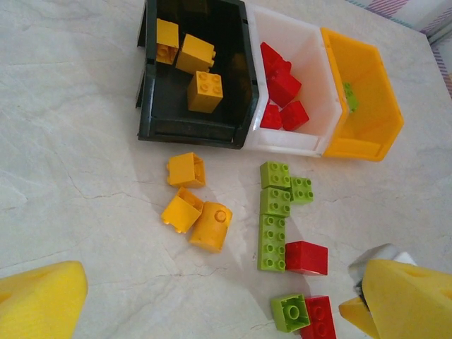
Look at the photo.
<question>To end up at the white container @ (311, 63), should the black container @ (191, 131) be nudged left or right?</question>
<answer>right</answer>
<question>Down or up in the picture: which way must the white container @ (311, 63) go to end up at the black container @ (191, 131)?</question>
<answer>down</answer>
<question>Does a forward translation of 20 inches leave the gripper's fingertips short of the point level with the black container @ (191, 131)? Yes or no?</question>
<answer>no</answer>
